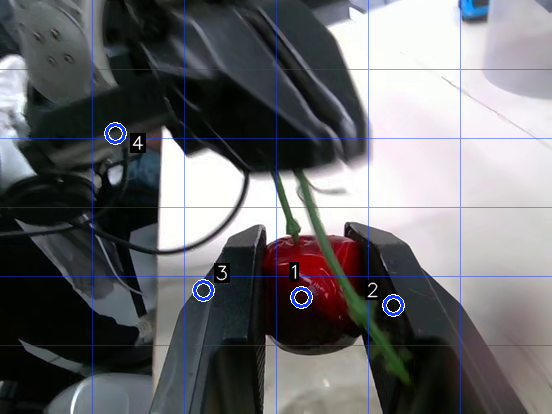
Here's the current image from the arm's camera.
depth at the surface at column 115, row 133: 115 millimeters.
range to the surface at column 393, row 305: 62 millimeters.
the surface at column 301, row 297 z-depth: 75 millimeters.
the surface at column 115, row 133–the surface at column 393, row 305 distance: 102 millimeters.
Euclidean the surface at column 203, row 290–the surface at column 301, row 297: 22 millimeters.
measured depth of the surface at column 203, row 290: 66 millimeters.
